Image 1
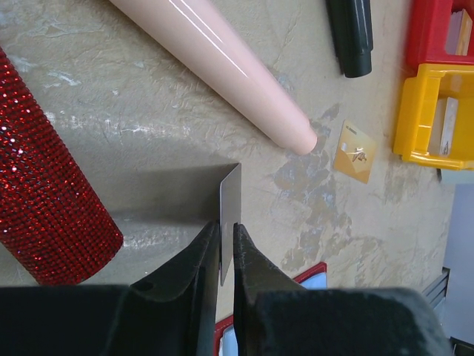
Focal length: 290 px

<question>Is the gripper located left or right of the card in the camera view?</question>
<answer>left</answer>
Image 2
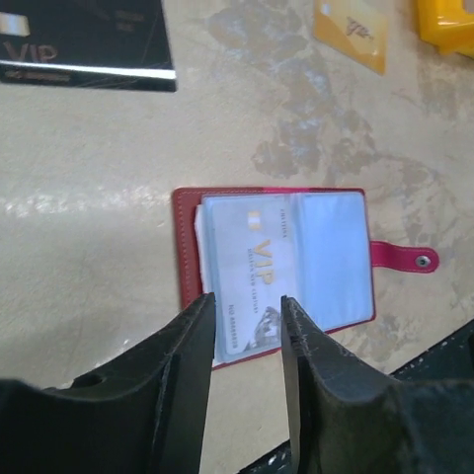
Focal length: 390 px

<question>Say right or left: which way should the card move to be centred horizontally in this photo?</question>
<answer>left</answer>
